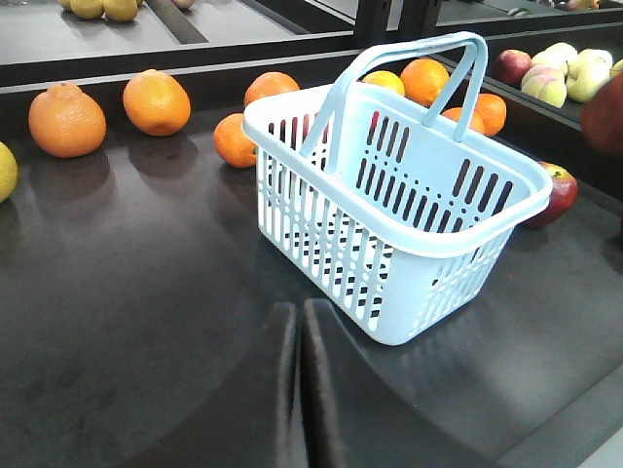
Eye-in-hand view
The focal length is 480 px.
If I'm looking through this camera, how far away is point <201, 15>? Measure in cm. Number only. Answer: 127.3
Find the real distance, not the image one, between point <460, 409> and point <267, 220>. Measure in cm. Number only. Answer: 25.9
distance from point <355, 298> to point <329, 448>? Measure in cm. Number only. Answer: 38.0
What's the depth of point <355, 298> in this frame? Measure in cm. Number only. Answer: 43.7
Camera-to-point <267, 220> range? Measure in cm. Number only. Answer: 52.8
